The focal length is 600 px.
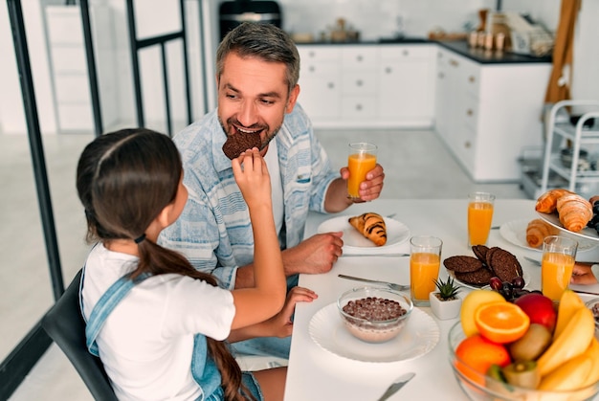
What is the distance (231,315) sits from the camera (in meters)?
1.06

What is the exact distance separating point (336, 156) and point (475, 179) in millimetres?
1256

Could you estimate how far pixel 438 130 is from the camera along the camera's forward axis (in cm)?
591

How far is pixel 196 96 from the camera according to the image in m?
5.50

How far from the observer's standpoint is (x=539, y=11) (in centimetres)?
492

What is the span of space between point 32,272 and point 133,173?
1.74m

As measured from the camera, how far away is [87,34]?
3000mm

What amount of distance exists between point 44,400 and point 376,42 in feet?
15.8

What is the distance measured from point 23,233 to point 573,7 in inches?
137

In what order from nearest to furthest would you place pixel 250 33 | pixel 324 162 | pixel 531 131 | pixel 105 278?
pixel 105 278
pixel 250 33
pixel 324 162
pixel 531 131

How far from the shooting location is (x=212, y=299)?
1052 millimetres

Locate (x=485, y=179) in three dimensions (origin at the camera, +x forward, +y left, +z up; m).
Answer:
(4.43, -1.37, 0.16)

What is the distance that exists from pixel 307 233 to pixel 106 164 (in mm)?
785

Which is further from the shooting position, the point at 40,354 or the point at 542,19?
the point at 542,19

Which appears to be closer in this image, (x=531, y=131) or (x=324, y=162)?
(x=324, y=162)

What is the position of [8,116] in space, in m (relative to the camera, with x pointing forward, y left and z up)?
(2.30, 1.11, 0.32)

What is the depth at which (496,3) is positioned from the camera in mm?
6242

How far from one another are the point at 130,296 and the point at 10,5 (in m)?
1.65

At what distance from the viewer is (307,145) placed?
6.02 feet

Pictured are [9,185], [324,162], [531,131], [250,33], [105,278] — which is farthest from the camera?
[531,131]

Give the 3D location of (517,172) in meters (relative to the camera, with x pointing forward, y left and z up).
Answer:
(4.37, -1.58, 0.20)

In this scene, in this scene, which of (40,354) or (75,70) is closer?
(40,354)

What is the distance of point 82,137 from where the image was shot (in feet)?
9.95
